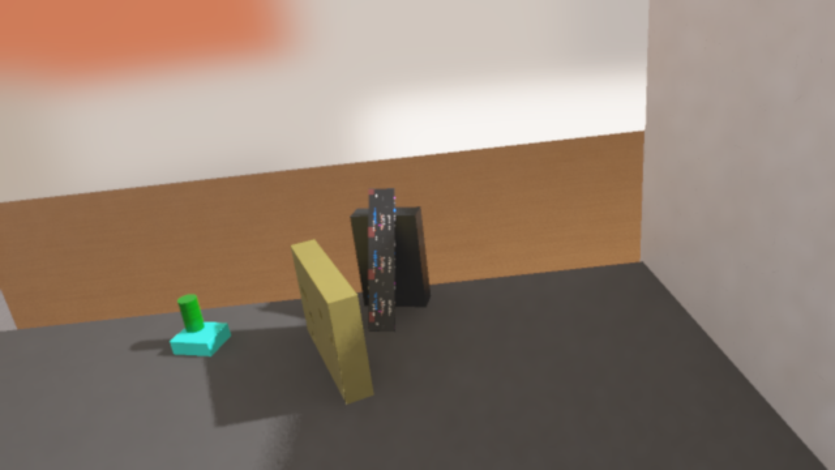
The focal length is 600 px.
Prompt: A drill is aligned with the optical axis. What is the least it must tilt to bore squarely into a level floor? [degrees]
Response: 68 degrees.

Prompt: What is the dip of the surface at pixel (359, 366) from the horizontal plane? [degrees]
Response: 90 degrees.

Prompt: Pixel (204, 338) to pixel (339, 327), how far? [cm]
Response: 30 centimetres.

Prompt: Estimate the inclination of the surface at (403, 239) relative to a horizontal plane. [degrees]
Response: 90 degrees.

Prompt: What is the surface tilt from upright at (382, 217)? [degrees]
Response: 25 degrees.

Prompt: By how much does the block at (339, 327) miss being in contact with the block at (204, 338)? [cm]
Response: 12 centimetres.

